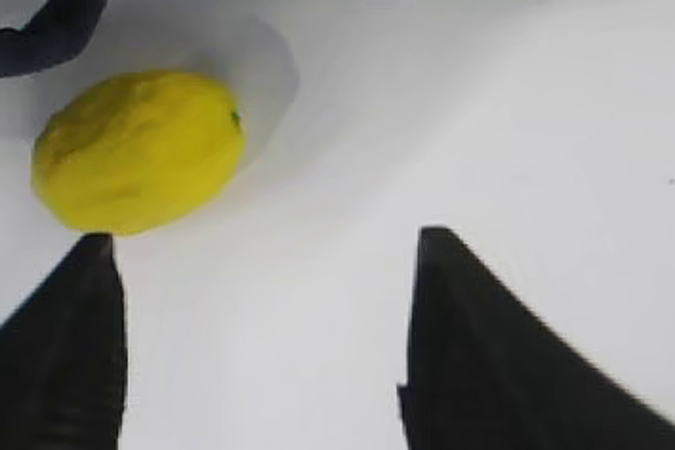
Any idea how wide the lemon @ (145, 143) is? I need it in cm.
6.4 centimetres
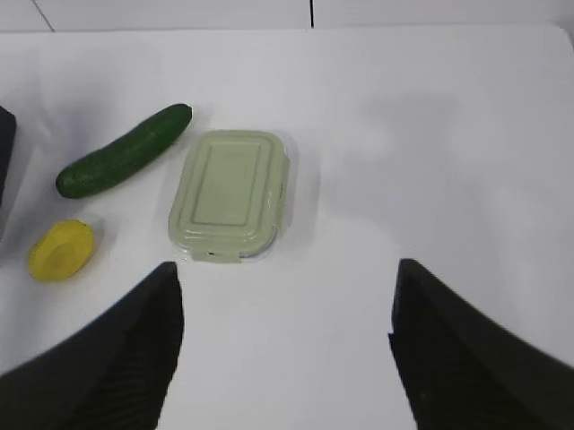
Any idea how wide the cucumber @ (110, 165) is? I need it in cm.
4.1 centimetres
